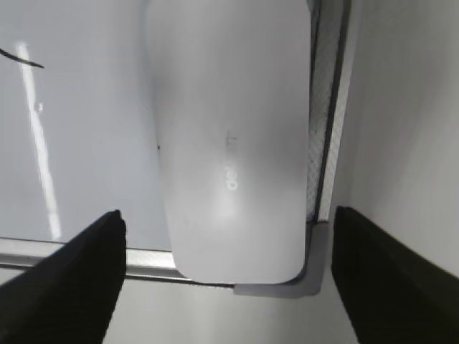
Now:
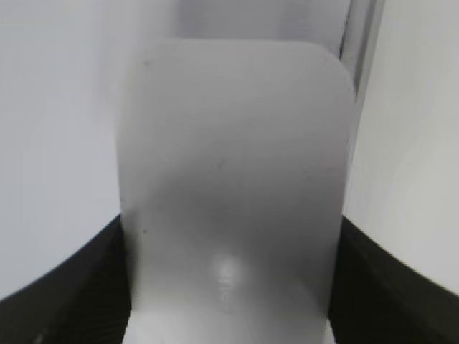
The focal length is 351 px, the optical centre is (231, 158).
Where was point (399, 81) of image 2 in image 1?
out of view
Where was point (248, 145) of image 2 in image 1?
out of view
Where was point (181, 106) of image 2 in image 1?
out of view
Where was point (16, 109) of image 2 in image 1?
out of view
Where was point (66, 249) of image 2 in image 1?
out of view
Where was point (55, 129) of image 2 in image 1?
out of view
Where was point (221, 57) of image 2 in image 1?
out of view
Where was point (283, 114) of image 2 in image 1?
out of view
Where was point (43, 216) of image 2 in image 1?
out of view
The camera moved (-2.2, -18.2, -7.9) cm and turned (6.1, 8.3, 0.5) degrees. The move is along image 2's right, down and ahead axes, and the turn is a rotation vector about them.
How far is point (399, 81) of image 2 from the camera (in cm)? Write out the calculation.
In image 1: out of view, so can't triangulate
Depth ≈ 22.0 cm
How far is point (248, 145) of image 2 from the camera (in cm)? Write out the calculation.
In image 1: out of view, so can't triangulate
Depth ≈ 9.1 cm
